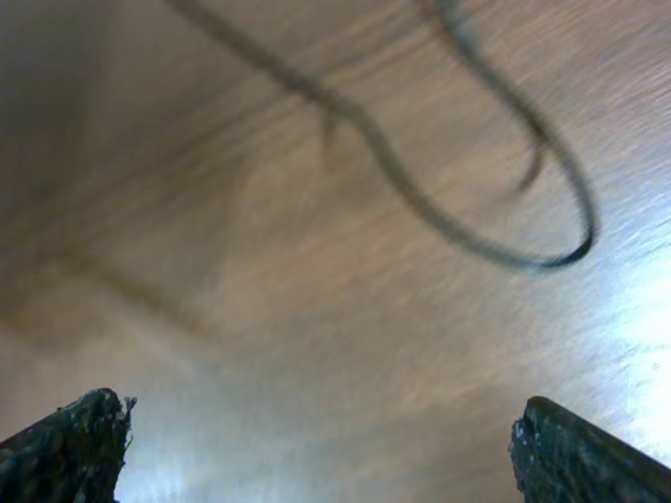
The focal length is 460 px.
For pixel (622, 220) versus pixel (2, 322), closer to the camera is pixel (622, 220).
Measured in 3D, the distance from pixel (411, 31) to pixel (292, 53) is 0.065 m.
In this image, the depth of pixel (201, 30) is roughly 0.257 m.
From the camera, pixel (65, 350) is more distant than pixel (292, 53) by 0.056 m.
The Euclidean distance from pixel (622, 220) to pixel (76, 329) measures 0.335 m.
Pixel (76, 329) sits 0.301 m from the camera.
The range from the camera to pixel (411, 31) is 0.236 m.
